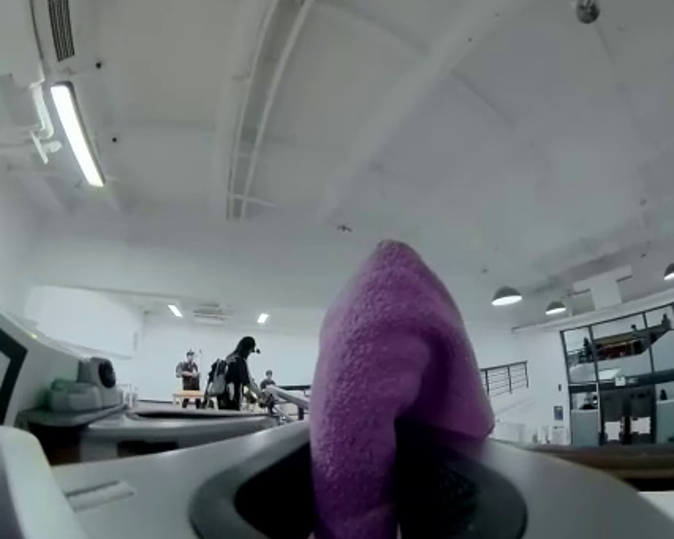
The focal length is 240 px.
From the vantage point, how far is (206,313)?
675.8cm

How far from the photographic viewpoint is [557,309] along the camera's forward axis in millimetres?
4182

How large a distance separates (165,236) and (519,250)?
20.628 ft

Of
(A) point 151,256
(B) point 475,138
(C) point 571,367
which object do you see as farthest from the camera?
(C) point 571,367

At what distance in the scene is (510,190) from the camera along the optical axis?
2940 millimetres

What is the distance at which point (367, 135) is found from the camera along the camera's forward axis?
8.047 ft

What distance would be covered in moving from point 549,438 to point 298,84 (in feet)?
30.668

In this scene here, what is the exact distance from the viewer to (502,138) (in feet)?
7.499

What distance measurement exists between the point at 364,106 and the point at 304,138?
723 millimetres

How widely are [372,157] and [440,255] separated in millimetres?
2714

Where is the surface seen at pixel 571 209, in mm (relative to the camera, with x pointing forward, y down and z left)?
(2920, -1175, -3905)

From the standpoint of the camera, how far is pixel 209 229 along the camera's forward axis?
3349 mm

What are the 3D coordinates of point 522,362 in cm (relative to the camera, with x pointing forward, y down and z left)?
(559.3, 272.9, -564.4)

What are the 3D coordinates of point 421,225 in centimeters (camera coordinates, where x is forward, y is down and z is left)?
(385.0, -76.9, -140.7)

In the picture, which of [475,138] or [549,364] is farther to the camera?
[549,364]

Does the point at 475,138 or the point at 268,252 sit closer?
the point at 475,138

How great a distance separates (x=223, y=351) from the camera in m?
6.656

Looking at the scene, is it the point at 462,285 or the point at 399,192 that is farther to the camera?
the point at 462,285

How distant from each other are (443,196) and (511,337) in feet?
18.257

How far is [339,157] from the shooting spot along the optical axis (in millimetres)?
2734

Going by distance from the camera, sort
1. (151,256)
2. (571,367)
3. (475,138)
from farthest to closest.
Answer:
1. (571,367)
2. (151,256)
3. (475,138)

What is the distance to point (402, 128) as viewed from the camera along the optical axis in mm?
2392

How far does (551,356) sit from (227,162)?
8.743m
